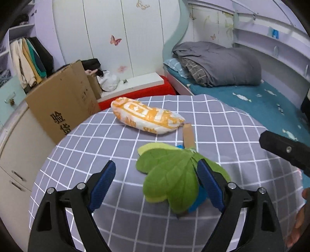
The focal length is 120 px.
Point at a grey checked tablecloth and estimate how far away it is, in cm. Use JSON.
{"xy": [97, 139], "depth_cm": 21.5}
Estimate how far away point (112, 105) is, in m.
0.204
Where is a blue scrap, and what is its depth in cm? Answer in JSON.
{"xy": [197, 199], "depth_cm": 11.0}
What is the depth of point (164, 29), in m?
0.972
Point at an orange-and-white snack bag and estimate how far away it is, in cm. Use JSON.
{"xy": [147, 116], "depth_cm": 18.5}
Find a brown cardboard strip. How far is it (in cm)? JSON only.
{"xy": [188, 135], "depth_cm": 18.8}
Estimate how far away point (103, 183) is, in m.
0.082
